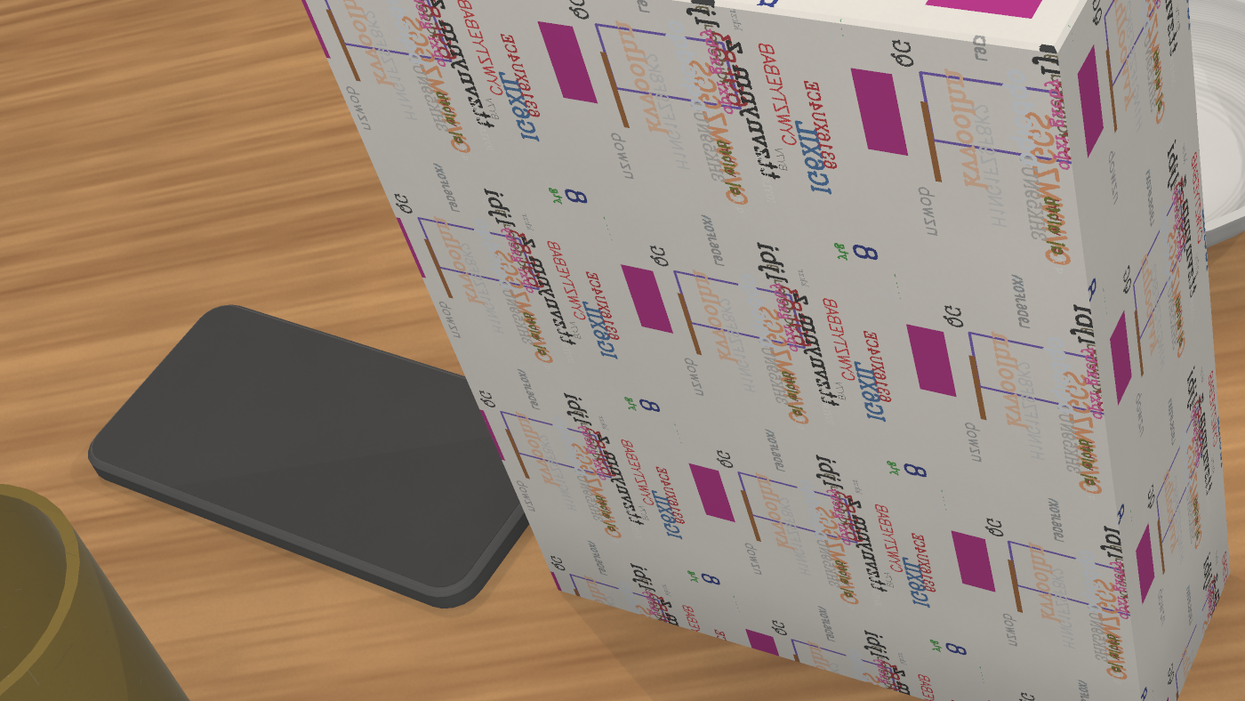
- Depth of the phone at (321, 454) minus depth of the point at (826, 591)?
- around 10.9 centimeters
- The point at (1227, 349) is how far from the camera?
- around 56.3 centimeters
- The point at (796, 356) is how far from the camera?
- around 43.5 centimeters
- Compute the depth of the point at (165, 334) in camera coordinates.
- around 67.0 centimeters
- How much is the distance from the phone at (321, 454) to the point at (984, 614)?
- around 21.3 centimeters
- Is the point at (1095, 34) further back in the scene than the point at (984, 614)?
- no
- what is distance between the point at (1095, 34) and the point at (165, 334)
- around 38.6 centimeters
